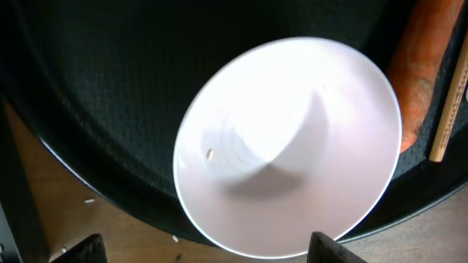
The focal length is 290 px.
Estimate how far the carrot sits to the left or right of the gripper tips. A rough figure will do.
Answer: right: 118 millimetres
I'd like to know the vertical offset, gripper frame, from my fingers' line to the carrot. A rough figure will do.
Answer: up: 40 millimetres
